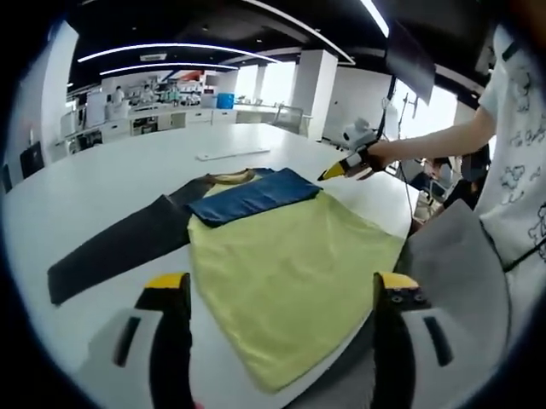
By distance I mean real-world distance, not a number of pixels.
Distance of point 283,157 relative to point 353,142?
approx. 30.9 centimeters

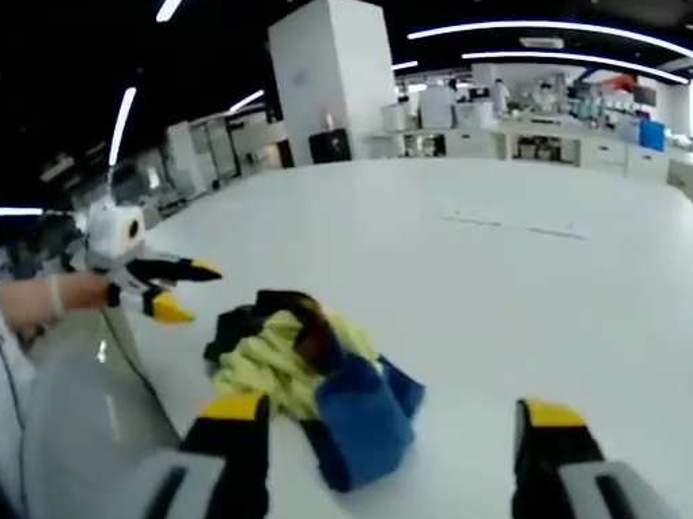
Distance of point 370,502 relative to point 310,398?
approx. 10.3 centimeters

